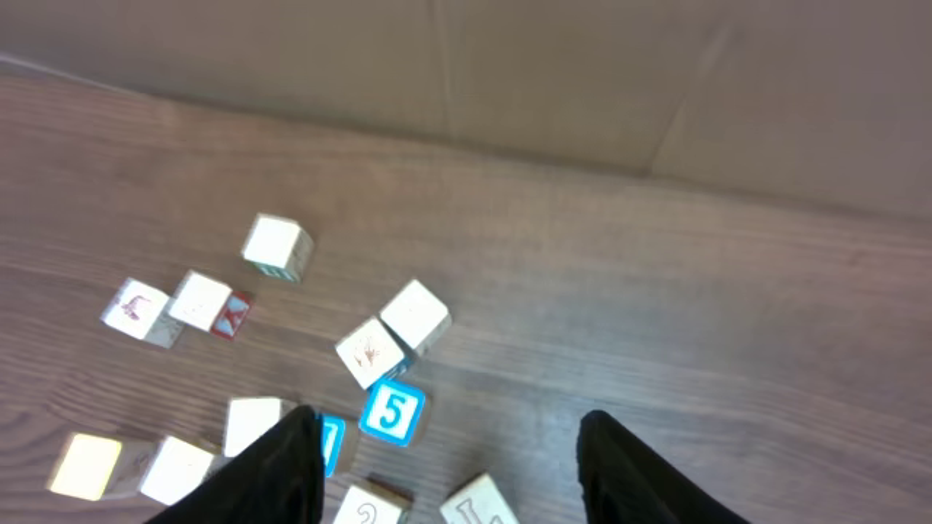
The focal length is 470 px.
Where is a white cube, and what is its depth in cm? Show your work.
Location: (280, 245)
Edges: (250, 235), (307, 259)
Size in the image = sqrt((307 - 250)^2 + (259 - 235)^2) = 62 px
Physical size ≈ 4.0 cm
Depth = focal length * physical size / size in the image = 470 * 4.0 / 62 = 30.3 cm
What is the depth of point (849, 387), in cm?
27.8
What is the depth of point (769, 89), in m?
0.252
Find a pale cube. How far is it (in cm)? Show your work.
Location: (134, 315)
Edges: (135, 336), (158, 290)
Size in the image = sqrt((158 - 135)^2 + (336 - 290)^2) = 51 px
Physical size ≈ 3.1 cm
Depth = focal length * physical size / size in the image = 470 * 3.1 / 51 = 28.6 cm
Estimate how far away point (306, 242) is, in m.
0.326
